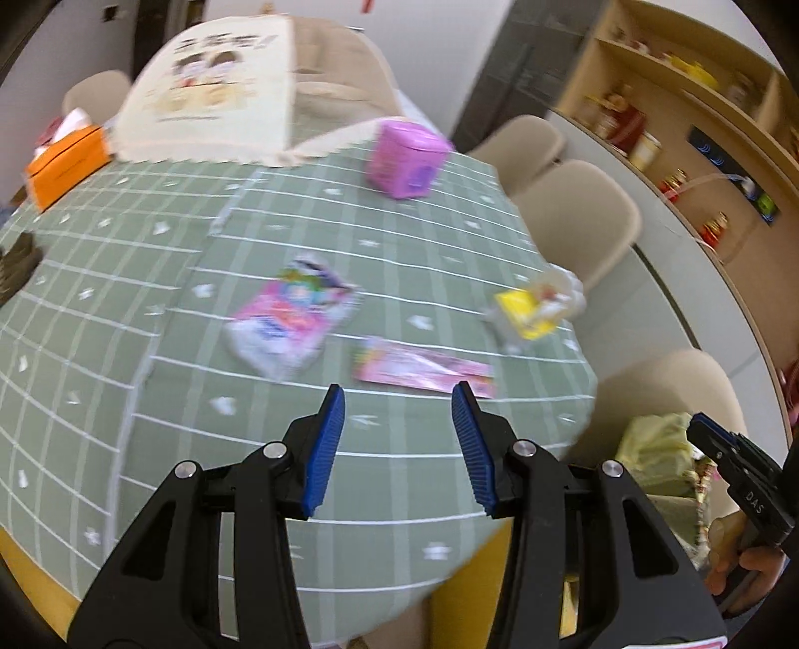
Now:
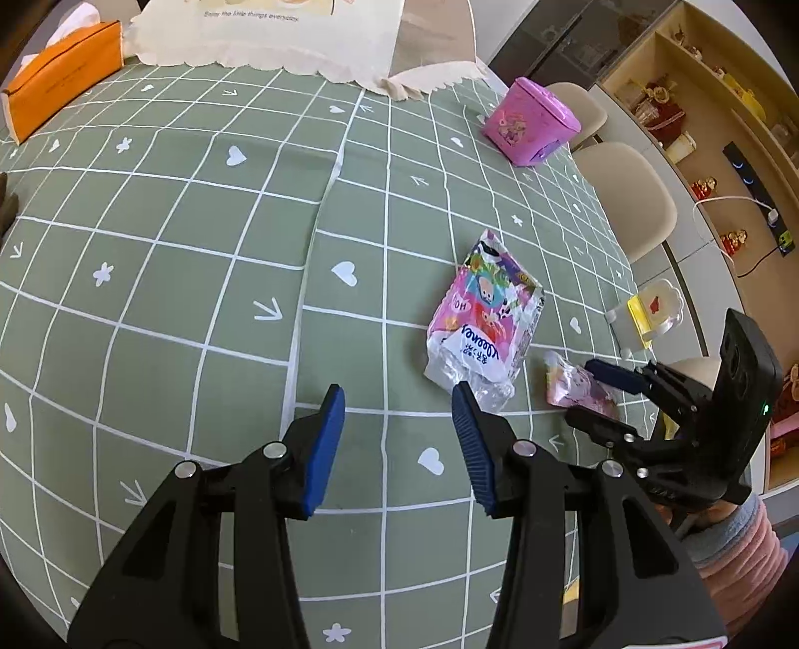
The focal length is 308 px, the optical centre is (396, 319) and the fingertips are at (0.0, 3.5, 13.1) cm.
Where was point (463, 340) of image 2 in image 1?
[253, 325]
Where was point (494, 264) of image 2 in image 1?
[314, 276]
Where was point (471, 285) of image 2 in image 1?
[284, 291]
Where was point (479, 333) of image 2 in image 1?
[279, 322]
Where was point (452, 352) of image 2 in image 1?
[245, 332]
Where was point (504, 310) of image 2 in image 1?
[315, 308]
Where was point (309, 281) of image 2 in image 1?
[179, 295]
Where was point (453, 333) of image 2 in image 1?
[247, 321]
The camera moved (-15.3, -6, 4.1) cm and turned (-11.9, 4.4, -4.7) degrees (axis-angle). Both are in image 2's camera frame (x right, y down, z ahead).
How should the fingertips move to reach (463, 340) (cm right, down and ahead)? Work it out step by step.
In image 1: (253, 325)
Lens distortion: small
Corrected for the turn = (253, 325) rotated by (11.9, -4.4, 4.7) degrees = (222, 246)
Disparity in x = 222 - 463 = -241 px
Pixels from centre = 222 - 396 = -174 px
Depth = (focal length * move right - pixels from centre * move ahead) / disparity = (308 * (-15.3) - (-174) * 4.1) / (-241) = (-4712.4 - (-713.4)) / (-241) = -3999 / (-241) = 16.6 cm
Right of the camera = (x - centre x) * depth / focal length = (463 - 396) * 16.6 / 308 = 3.6 cm
Down from the camera = (y - centre y) * depth / focal length = (340 - 319) * 16.6 / 308 = 1.1 cm
Offset = (right, down, depth) - fingertips = (3.6, 1.1, 16.6) - (0.0, 3.5, 13.1) = (3.6, -2.4, 3.5) cm
Would closing now pinch that exact spot? no
